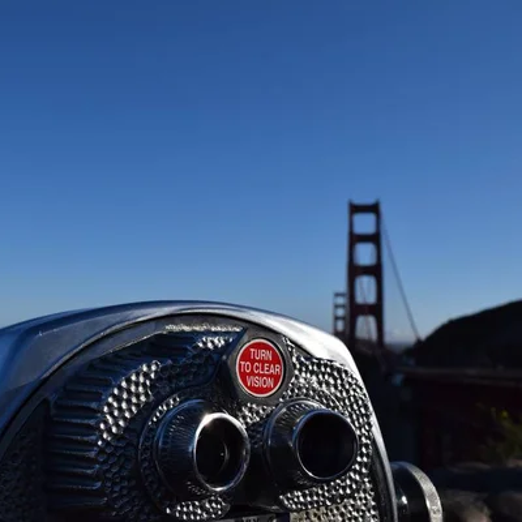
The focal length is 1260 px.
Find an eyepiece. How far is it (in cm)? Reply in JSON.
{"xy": [200, 450], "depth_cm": 70.2}
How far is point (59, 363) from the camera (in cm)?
69.7
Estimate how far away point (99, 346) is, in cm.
71.1
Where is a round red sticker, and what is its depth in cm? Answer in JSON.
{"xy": [260, 368], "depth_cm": 73.1}
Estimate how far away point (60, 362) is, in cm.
69.7
